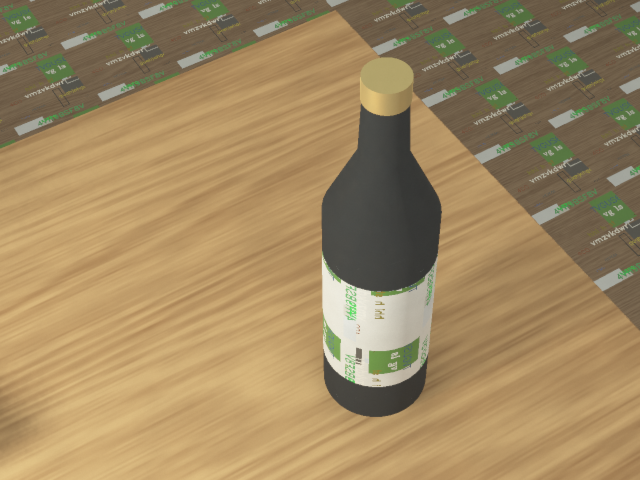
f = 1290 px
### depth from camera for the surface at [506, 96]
About 238.1 centimeters from the camera.

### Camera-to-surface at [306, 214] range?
The camera is 105.7 centimeters from the surface at [306, 214].

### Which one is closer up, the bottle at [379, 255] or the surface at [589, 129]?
The bottle at [379, 255], by the look of it.

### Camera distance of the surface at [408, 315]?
Close to 84.5 centimeters.

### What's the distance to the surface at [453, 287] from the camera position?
100.8 centimeters.

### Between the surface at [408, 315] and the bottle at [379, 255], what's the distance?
I'd say 7.2 centimeters.

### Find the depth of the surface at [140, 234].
The surface at [140, 234] sits about 104.5 centimeters away.

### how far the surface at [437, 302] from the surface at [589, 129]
140.6 centimeters or so.

